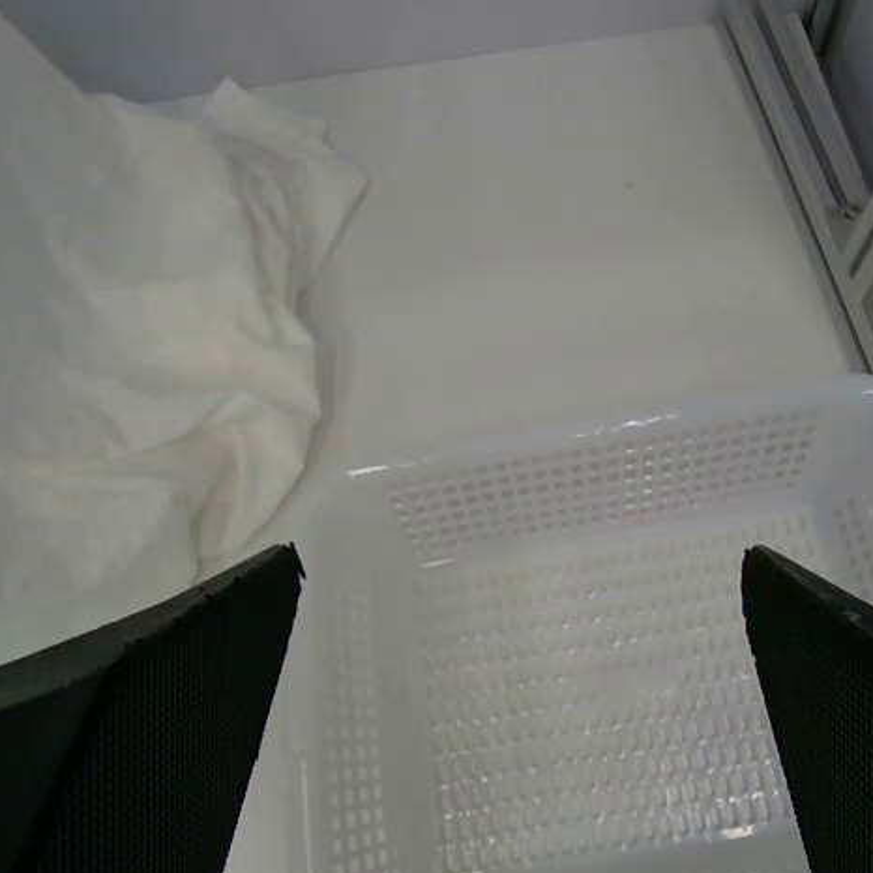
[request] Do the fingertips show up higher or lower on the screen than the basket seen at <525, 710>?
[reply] Higher.
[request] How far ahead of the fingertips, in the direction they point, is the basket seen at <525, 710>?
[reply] 8.5 cm.
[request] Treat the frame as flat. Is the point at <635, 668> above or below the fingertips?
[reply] Below.
